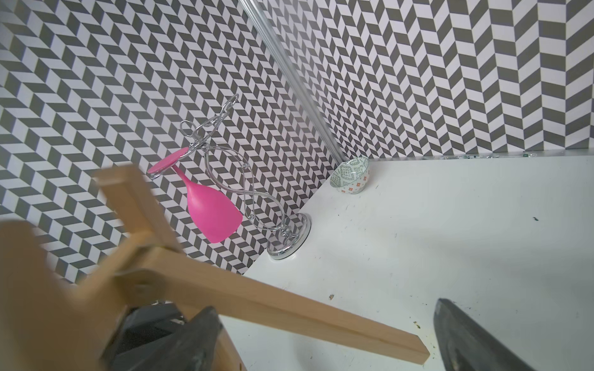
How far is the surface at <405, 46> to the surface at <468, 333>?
roughly 0.459 m
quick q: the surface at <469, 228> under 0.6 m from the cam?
Yes
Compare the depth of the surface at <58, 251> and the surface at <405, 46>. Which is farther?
It's the surface at <58, 251>.
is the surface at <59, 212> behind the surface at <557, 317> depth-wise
Yes
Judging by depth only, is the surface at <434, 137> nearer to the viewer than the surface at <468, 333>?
No
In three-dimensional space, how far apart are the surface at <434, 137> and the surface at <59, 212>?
Around 0.810 m, point to point.
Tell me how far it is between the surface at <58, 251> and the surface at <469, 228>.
About 0.779 m.
